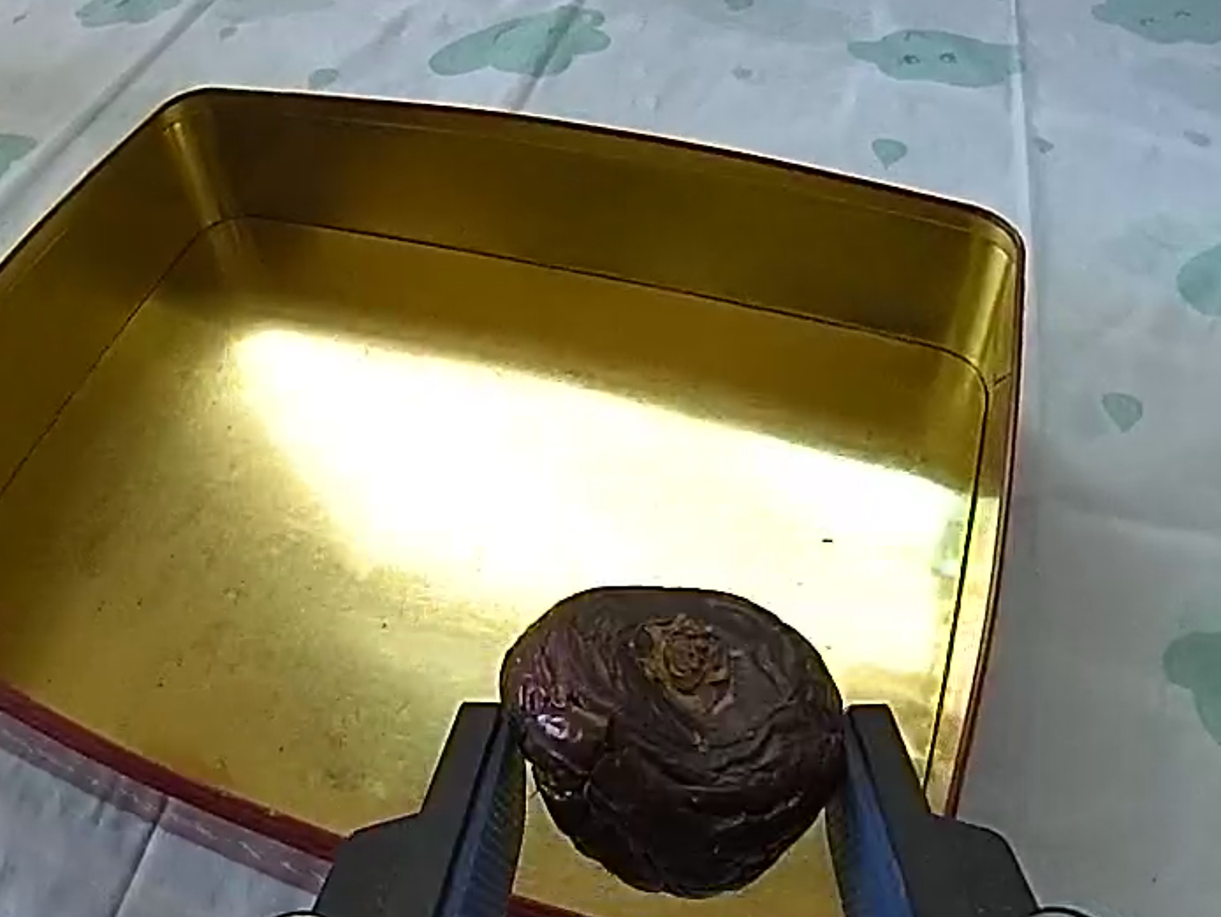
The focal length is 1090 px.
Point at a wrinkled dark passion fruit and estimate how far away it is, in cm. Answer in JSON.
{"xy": [674, 736], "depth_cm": 10.7}
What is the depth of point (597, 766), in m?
0.11
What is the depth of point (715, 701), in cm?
11.0
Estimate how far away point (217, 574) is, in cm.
23.4
